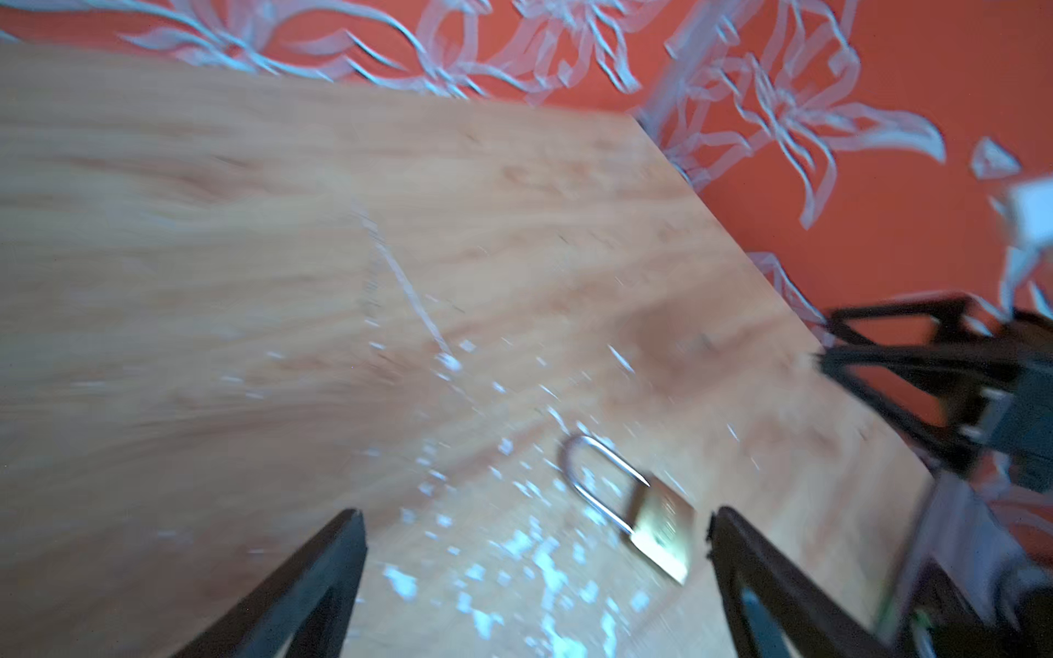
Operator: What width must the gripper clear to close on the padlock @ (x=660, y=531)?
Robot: 4.8 centimeters
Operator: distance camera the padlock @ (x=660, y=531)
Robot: 28.2 centimeters
